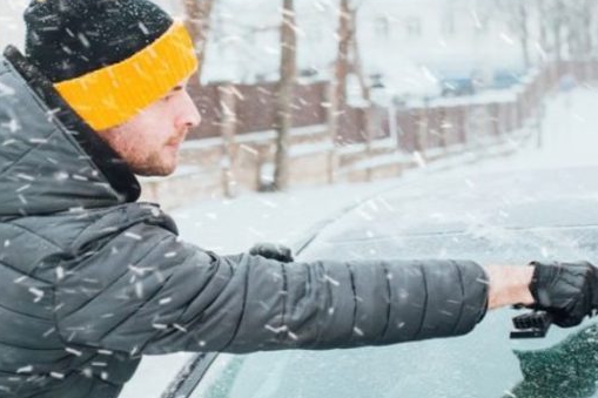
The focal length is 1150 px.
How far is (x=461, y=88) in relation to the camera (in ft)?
189

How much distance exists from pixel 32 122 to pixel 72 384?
47 cm

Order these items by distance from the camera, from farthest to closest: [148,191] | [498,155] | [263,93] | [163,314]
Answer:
[498,155]
[263,93]
[148,191]
[163,314]

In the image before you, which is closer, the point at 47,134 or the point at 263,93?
the point at 47,134

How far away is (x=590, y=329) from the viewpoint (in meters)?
2.34

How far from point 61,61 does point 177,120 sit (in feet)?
0.75

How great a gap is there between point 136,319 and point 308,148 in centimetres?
2114

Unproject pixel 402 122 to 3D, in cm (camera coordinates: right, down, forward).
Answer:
(254, -188, 2815)

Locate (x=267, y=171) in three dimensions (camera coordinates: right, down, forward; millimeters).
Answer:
(-586, -502, 21462)

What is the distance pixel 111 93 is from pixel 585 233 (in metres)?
1.23

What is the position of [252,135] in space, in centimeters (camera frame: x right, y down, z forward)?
(-88, -119, 2167)

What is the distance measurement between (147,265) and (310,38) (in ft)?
68.6

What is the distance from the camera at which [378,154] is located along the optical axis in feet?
86.8

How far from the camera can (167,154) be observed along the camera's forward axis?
2079 mm

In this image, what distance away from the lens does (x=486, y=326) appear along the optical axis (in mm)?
2449

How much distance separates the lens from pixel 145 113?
79.9 inches

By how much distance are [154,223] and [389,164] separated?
2428 cm

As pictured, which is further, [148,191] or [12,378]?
[148,191]

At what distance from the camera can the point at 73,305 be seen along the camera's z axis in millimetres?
1878

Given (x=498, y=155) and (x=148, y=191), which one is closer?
(x=148, y=191)

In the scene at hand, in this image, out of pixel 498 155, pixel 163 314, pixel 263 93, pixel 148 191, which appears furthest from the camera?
pixel 498 155

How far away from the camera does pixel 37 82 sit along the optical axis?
6.43 feet

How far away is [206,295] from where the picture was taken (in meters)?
1.91
